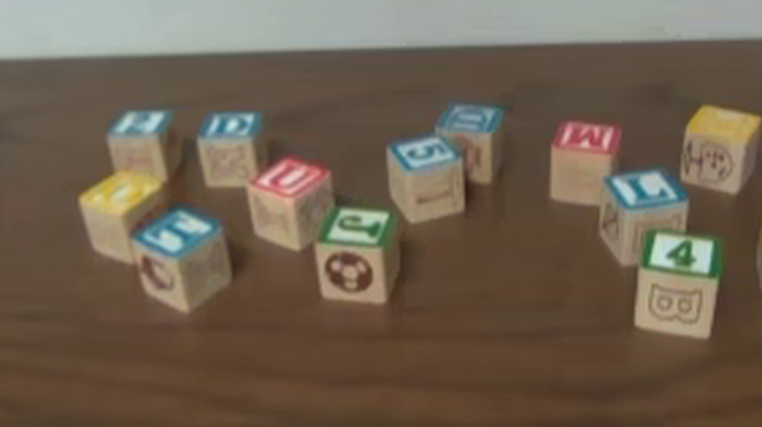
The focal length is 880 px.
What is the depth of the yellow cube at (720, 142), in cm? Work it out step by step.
Real size ≈ 3.9 cm
Opposite edges: (711, 186), (728, 110)
Apparent size = sqrt((728 - 711)^2 + (186 - 110)^2) = 78 px
Distance from the camera = focal length * real size / apparent size = 880 * 3.9 / 78 = 44.0 cm
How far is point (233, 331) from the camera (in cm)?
37.2
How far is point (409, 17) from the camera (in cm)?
61.7
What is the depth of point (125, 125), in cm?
47.6
